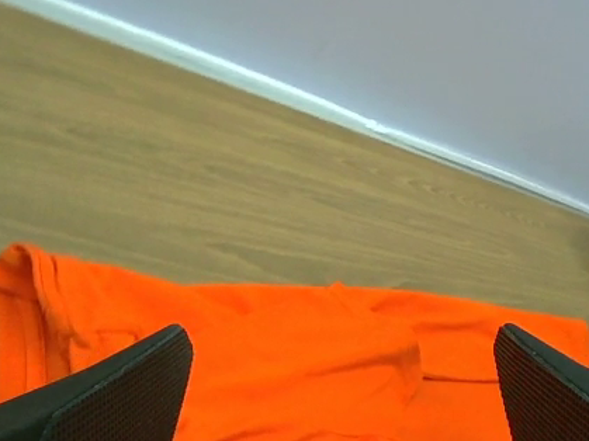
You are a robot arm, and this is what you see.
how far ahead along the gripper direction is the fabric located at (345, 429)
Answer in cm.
In the pointing direction, the distance still to close between the jaws and the fabric is 8.8 centimeters.
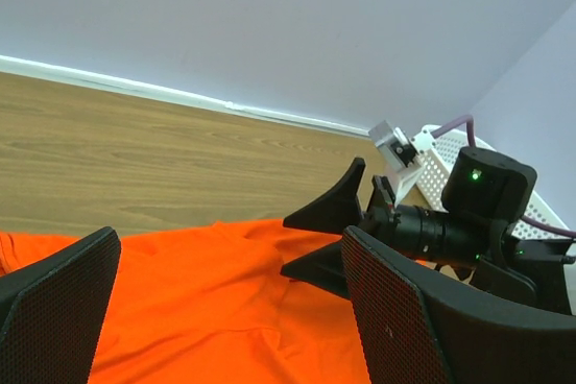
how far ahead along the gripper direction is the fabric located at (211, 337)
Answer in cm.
In the pointing direction, the distance still to close between the jaws and the fabric is 5.6 centimeters.
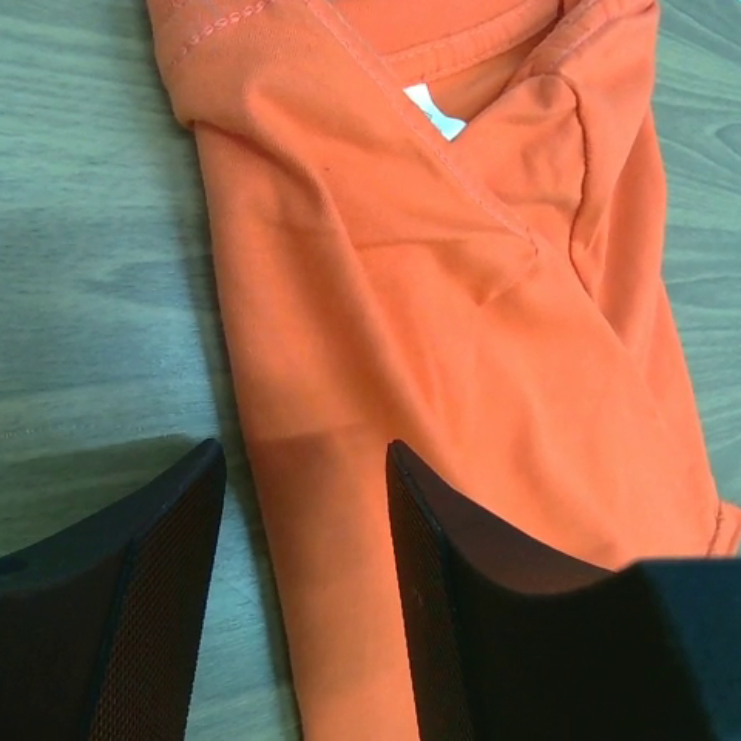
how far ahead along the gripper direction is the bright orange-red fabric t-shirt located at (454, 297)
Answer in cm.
In the pointing direction, the distance still to close between the jaws and the bright orange-red fabric t-shirt is 4.8 centimeters.
